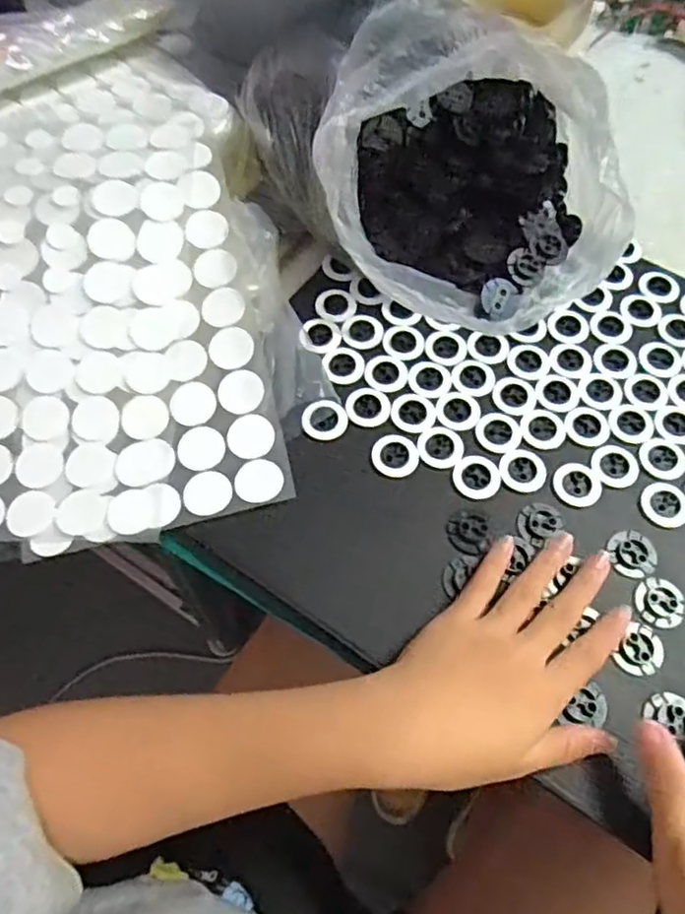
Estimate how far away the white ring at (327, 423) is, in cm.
40.9
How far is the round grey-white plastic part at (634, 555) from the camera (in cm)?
37.8
